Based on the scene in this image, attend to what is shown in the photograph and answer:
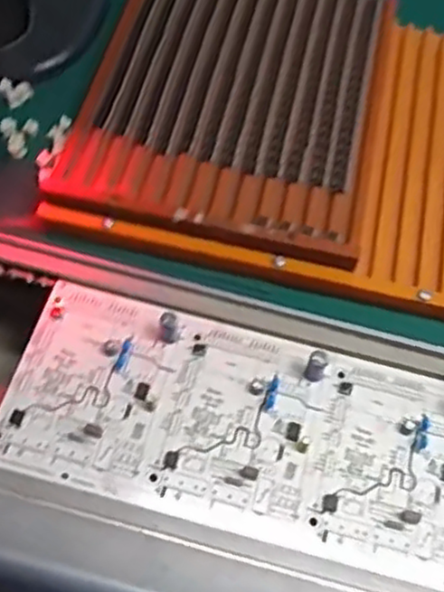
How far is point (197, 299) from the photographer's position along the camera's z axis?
421 mm

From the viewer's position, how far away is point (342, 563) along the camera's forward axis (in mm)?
350

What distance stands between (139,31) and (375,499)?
33.6 centimetres

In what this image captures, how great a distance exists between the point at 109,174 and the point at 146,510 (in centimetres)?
19.1

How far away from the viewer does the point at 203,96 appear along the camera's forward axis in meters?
0.454

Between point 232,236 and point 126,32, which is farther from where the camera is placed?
point 126,32

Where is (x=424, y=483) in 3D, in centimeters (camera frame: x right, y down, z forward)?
(10.7, 9.9, 37.2)

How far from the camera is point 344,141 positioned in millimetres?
440

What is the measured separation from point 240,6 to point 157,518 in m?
0.353

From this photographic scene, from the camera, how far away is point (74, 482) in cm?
36.3

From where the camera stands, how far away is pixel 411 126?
46.6 cm

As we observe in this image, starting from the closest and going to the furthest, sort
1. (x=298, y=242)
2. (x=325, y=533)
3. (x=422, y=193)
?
1. (x=325, y=533)
2. (x=298, y=242)
3. (x=422, y=193)

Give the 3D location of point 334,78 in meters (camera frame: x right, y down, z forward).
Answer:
(0.075, -0.146, 0.468)

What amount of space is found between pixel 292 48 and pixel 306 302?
0.188 m

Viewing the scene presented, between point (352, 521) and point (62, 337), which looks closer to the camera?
point (352, 521)

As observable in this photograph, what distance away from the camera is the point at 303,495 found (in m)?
0.365

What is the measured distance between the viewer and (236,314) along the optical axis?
419mm

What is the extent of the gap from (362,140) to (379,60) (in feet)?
0.261

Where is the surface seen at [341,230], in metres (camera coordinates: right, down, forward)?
(0.069, -0.038, 0.404)

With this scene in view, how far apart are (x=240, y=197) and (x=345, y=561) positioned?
0.207 m

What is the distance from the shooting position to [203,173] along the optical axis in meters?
0.423

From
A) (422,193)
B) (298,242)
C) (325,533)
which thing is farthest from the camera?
(422,193)
